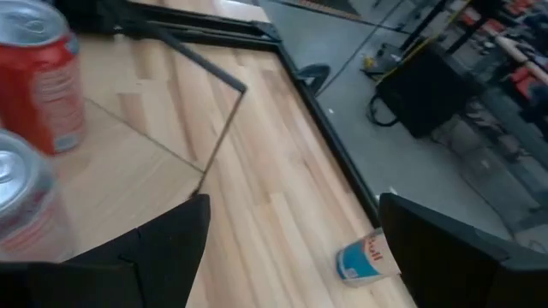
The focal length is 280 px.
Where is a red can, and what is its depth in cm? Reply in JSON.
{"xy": [40, 89], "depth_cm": 20.0}
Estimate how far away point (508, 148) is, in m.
2.412
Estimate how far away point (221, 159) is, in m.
0.397
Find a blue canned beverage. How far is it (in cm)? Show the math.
Position in the image: (366, 262)
Opposite edges: (356, 241), (372, 281)
Apparent size = sqrt((372 - 356)^2 + (281 - 241)^2) = 43 px
Real size: about 5.0 cm
Depth = focal length * real size / apparent size = 280 * 5.0 / 43 = 32.6 cm
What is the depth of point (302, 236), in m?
0.378
